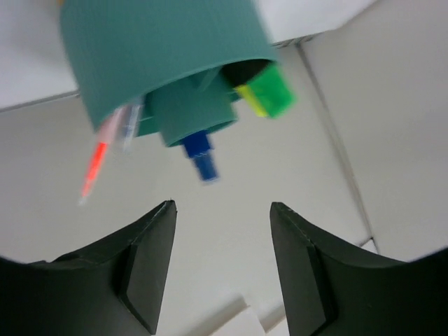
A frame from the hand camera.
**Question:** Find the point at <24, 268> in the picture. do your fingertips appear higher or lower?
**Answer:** Higher

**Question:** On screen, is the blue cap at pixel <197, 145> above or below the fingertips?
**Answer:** Above

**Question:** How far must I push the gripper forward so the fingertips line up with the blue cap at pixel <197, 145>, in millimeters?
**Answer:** Roughly 66 mm

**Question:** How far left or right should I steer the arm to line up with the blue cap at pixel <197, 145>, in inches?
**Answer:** Left by 0.7 in

